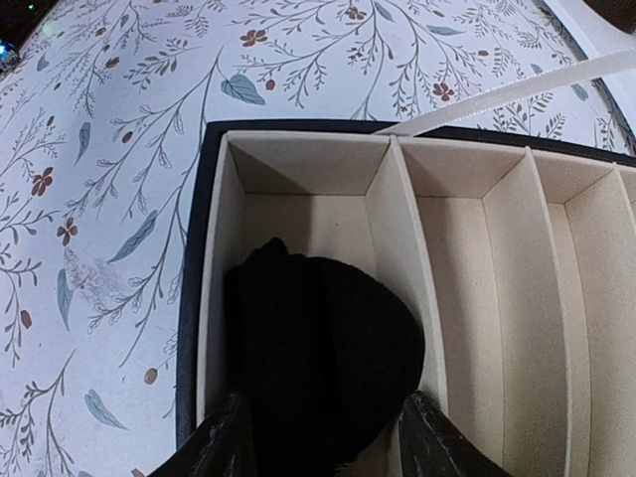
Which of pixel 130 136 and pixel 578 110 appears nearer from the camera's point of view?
pixel 130 136

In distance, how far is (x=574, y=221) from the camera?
144 millimetres

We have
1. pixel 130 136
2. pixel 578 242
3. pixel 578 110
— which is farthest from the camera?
pixel 578 110

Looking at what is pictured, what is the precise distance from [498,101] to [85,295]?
0.628ft

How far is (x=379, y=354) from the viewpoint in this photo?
9.7 cm

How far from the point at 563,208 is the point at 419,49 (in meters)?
0.136

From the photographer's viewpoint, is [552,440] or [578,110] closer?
[552,440]

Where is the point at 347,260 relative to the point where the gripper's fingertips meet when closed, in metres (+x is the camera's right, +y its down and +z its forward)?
(0.010, -0.042, 0.049)

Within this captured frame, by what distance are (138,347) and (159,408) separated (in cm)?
2.9

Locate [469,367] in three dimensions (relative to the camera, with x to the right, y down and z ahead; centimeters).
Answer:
(6.4, 5.6, 12.9)

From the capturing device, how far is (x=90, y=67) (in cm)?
18.9

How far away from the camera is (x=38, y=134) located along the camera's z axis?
0.169m

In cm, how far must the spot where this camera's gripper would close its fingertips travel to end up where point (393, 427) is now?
3.8

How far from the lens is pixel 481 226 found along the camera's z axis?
14.8 cm

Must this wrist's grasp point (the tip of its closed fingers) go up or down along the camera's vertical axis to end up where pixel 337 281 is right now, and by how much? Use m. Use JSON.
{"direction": "up", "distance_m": 0.038}

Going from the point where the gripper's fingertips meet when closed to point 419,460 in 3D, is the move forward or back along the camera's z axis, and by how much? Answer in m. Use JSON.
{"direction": "back", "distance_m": 0.017}

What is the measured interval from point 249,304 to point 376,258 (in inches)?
2.40

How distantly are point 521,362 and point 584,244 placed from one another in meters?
0.074

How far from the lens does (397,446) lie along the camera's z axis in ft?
0.346

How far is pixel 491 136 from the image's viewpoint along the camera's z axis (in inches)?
4.65

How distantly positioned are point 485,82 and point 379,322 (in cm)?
18.0

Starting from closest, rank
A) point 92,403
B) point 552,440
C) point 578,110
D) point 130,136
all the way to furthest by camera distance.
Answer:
point 552,440 → point 92,403 → point 130,136 → point 578,110

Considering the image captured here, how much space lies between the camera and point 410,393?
0.097 metres

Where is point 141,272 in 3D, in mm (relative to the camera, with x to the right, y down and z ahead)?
(-82, 17, 142)

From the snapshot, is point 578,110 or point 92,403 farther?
point 578,110

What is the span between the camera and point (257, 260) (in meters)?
0.111

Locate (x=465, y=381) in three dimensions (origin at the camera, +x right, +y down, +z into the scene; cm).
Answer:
(6.2, 6.2, 12.6)
